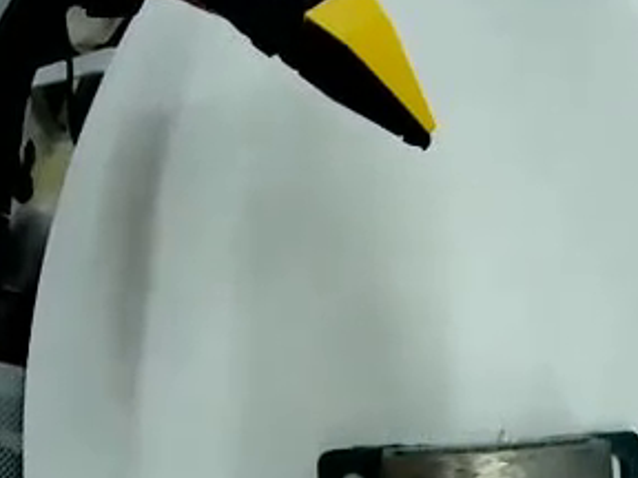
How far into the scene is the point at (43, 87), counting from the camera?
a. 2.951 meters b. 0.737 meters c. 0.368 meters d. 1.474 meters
b
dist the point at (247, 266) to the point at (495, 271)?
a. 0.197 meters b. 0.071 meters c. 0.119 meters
c
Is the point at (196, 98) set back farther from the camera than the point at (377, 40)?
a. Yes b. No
a
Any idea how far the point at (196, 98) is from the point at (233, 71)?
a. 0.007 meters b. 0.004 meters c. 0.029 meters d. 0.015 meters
c
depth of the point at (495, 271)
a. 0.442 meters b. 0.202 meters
b
